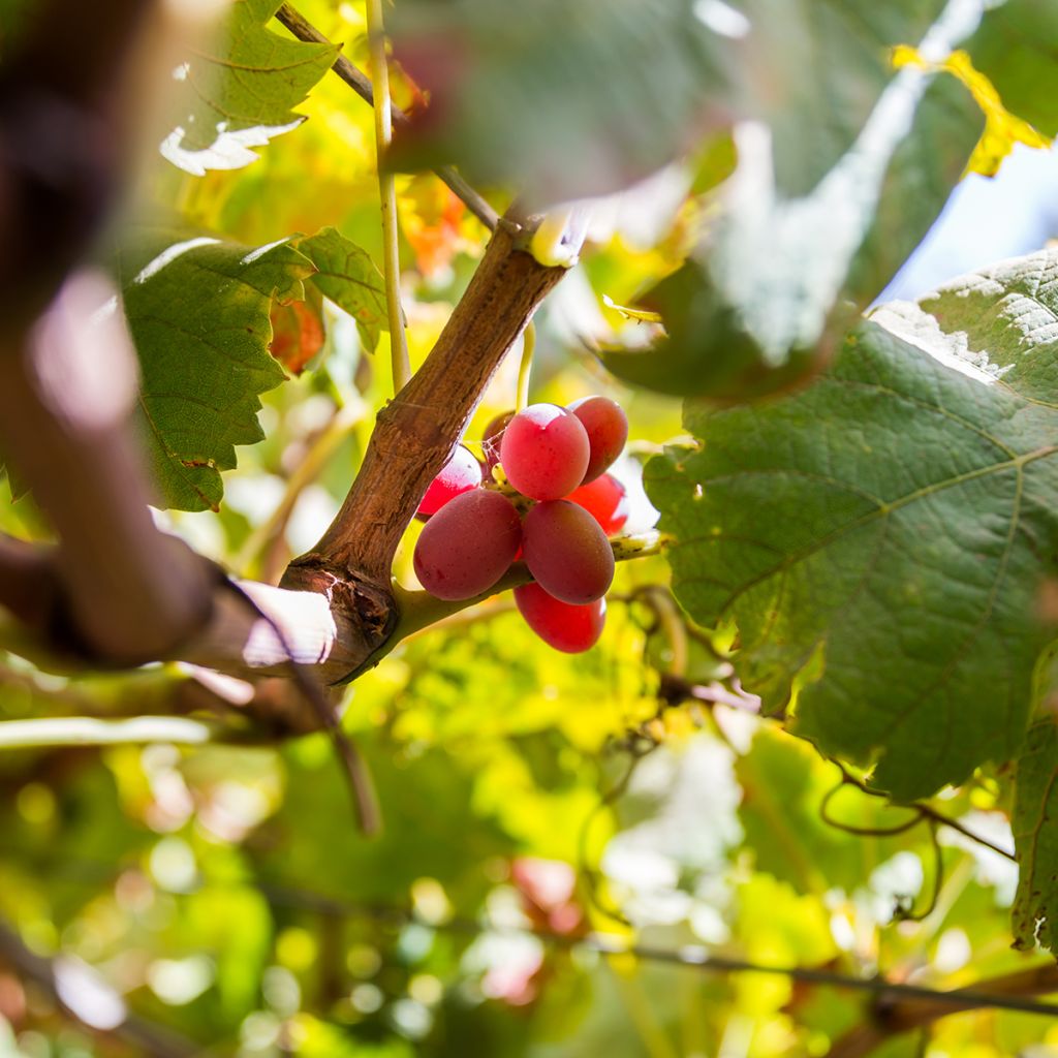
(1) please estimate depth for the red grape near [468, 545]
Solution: about 29.9 centimetres
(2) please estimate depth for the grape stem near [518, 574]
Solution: about 31.9 centimetres
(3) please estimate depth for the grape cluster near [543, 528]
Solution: about 30.4 centimetres
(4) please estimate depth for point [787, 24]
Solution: about 25.5 centimetres
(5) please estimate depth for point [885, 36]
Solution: about 26.5 centimetres
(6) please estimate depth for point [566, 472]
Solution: about 30.6 centimetres
